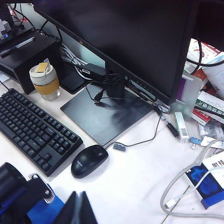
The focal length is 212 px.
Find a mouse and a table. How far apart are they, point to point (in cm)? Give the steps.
Mouse: at (89, 161), depth ≈ 55.8 cm
Table: at (133, 187), depth ≈ 53.0 cm
Difference in the image plane ≈ 12.4 cm
Depth difference = 55.8 - 53.0 = 2.8 cm
Distance = sqrt(difference in the image plane^2 + depth difference^2) = sqrt(12.4^2 + 2.8^2) = 12.7 cm
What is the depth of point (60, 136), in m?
0.61
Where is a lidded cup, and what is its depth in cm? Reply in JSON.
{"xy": [44, 82], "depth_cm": 69.0}
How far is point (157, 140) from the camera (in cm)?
61.1
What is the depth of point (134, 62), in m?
0.40
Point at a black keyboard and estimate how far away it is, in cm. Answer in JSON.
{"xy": [31, 129], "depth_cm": 64.9}
